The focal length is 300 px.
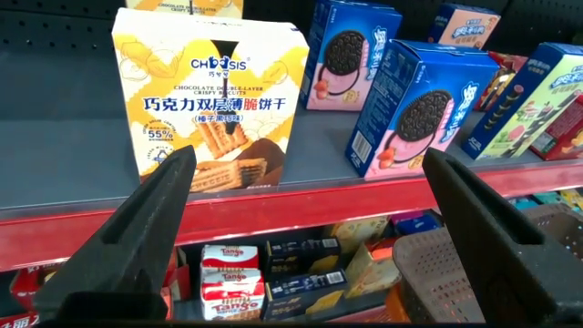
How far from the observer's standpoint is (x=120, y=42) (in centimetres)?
16.3

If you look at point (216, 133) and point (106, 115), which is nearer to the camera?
point (216, 133)

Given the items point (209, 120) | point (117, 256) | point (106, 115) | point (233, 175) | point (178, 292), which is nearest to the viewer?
point (117, 256)

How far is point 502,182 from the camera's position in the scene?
396 mm

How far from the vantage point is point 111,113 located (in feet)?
1.106

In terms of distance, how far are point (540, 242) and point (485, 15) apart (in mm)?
463

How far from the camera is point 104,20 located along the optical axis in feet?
1.354

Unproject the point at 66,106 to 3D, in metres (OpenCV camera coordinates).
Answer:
(-0.254, -0.066, 0.334)

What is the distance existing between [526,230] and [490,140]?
0.359m

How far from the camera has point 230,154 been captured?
0.787 ft

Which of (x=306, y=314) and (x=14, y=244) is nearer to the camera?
(x=14, y=244)

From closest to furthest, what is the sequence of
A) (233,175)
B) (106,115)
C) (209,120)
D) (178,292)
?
1. (209,120)
2. (233,175)
3. (106,115)
4. (178,292)

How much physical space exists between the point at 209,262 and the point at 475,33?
0.557 meters

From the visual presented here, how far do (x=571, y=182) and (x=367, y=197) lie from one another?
362mm

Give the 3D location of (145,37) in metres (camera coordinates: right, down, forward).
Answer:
(-0.081, -0.071, 0.165)

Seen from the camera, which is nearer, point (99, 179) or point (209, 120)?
point (209, 120)

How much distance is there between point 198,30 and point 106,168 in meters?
0.173

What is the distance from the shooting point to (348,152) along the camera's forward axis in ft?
1.129

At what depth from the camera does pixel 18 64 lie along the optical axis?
0.385 meters

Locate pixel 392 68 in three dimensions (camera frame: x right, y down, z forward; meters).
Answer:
(0.093, -0.087, 0.270)

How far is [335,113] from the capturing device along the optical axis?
0.423 metres

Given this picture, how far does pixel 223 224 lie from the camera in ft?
0.910

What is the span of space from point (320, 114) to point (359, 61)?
85 mm
